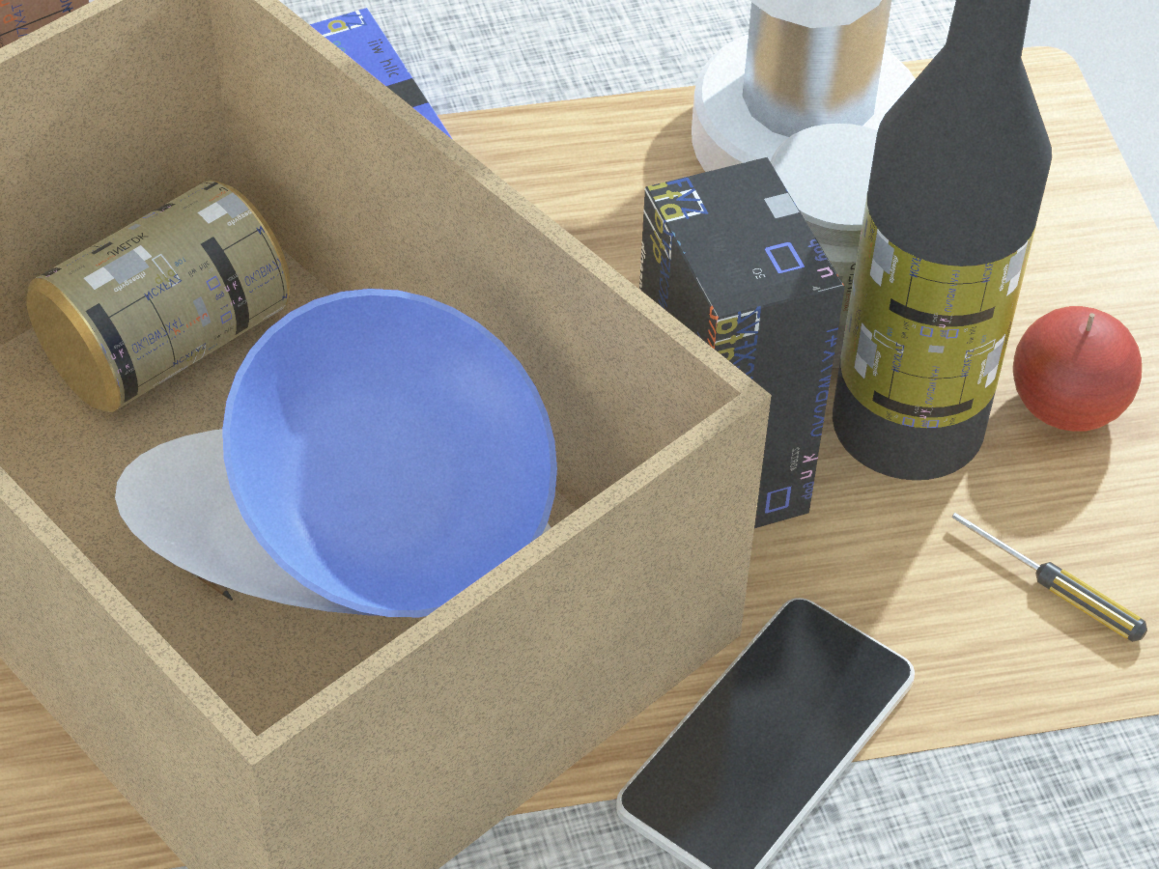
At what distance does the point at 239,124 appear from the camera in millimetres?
1155

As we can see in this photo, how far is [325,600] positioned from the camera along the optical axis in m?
0.960

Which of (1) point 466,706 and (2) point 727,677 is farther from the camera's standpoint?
(2) point 727,677

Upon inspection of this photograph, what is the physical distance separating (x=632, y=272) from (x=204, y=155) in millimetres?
229

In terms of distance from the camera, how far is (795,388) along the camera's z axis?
1014 millimetres

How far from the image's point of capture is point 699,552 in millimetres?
962

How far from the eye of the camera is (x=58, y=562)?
2.827 ft

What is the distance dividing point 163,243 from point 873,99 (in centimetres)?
38.4

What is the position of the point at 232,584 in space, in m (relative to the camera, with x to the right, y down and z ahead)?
(-0.143, 0.062, 0.941)

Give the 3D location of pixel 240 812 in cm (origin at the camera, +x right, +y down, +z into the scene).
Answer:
(-12.7, 14.1, 85.1)

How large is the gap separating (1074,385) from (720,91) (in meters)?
0.269

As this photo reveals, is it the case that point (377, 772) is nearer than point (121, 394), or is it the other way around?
point (377, 772)

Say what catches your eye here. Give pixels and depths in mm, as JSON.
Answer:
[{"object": "can", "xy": [158, 294], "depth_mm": 1085}, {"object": "phone", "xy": [765, 741], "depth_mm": 1003}]

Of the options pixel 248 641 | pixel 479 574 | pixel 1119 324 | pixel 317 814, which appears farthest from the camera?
pixel 1119 324

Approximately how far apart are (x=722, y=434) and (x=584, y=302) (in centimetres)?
10.4

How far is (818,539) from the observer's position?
1.085 metres

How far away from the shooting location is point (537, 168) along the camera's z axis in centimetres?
124.3

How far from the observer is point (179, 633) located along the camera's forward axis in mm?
1040
